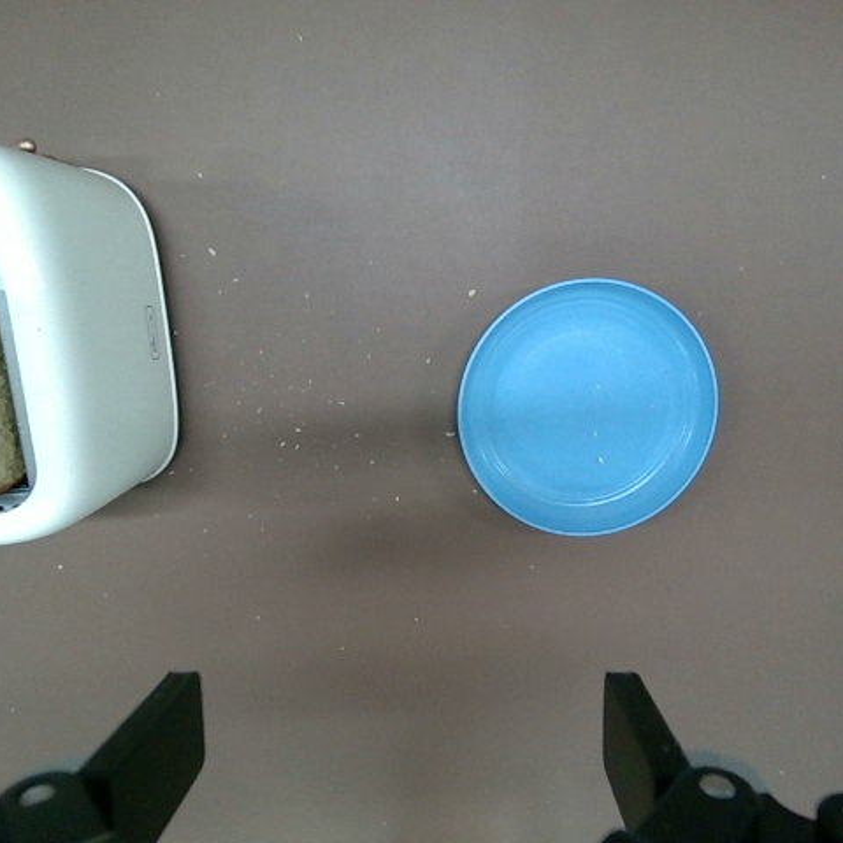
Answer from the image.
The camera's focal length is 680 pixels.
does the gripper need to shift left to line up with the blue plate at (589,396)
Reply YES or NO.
NO
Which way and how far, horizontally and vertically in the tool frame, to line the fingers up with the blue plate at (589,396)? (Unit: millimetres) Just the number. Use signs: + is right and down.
119, -56
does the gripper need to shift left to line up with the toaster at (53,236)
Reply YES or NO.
YES
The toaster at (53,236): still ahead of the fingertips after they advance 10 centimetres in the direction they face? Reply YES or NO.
YES
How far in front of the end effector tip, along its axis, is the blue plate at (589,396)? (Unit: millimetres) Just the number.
373
